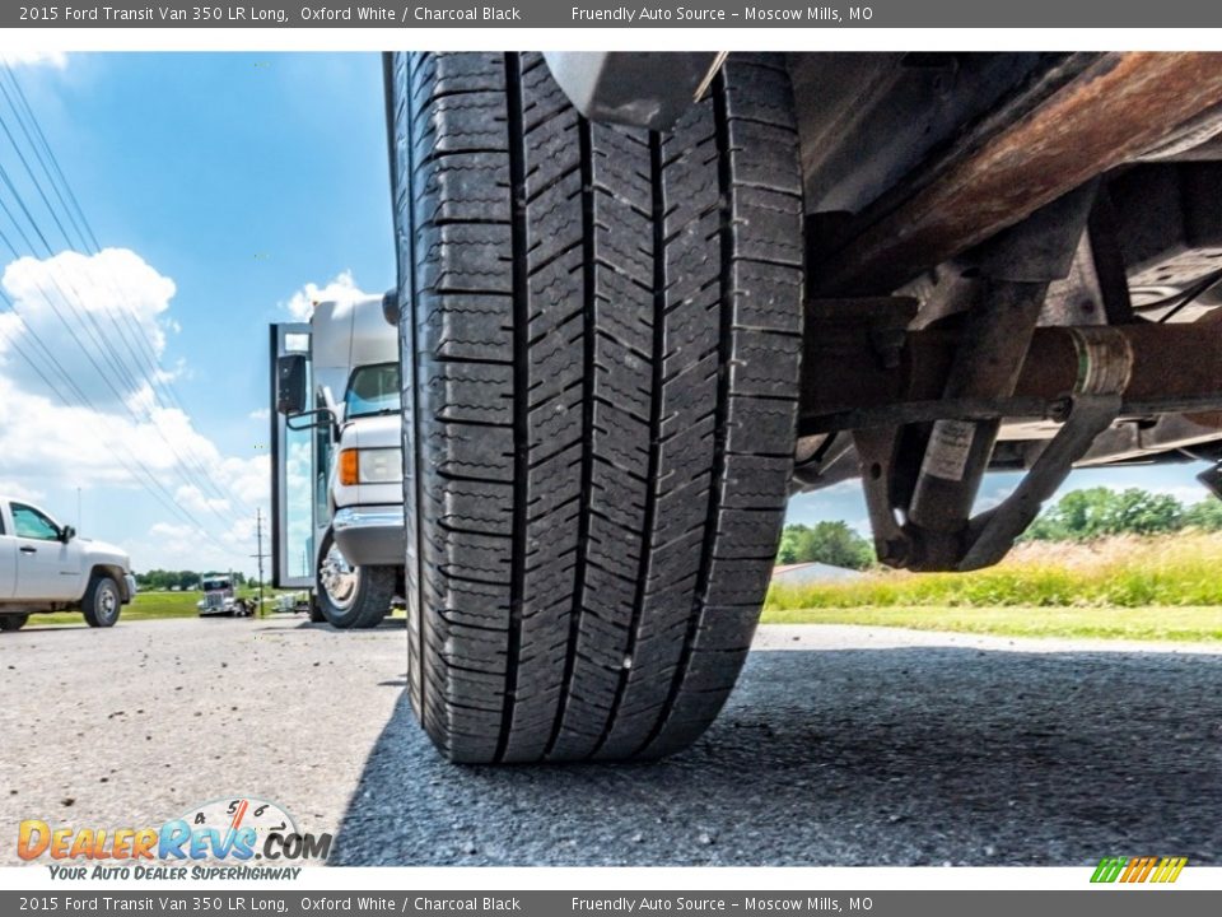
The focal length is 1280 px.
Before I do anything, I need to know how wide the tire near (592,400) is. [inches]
10
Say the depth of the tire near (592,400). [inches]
31
